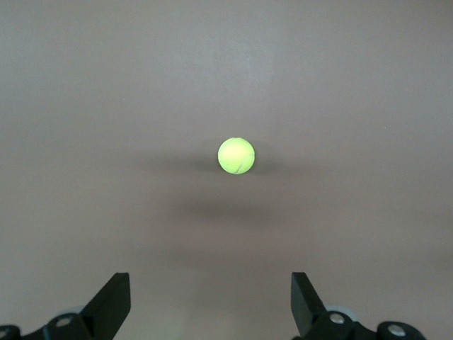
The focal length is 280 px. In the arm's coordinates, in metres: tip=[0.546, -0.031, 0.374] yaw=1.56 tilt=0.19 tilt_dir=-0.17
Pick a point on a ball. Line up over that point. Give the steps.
Ball: pixel (235, 155)
Spot straight below the gripper: (227, 158)
Offset right in the picture ≈ 0.013 m
Offset up in the picture ≈ 0.005 m
Picture right, in the arm's axes = (cos(yaw), sin(yaw)) = (cos(1.56), sin(1.56)) = (0.011, 1.000)
Picture up, in the arm's axes = (-sin(yaw), cos(yaw)) = (-1.000, 0.011)
Move = offset right * picture right + offset up * picture up = 0.013 * (0.011, 1.000) + 0.005 * (-1.000, 0.011) = (-0.005, 0.013) m
Target = tip + move = (0.546, -0.031) + (-0.005, 0.013) = (0.541, -0.018) m
Distance to move = sqrt((-0.005)^2 + 0.013^2) = 0.014 m
Lined up before the move (within 0.02 m)? 0.014 < 0.02, so yes
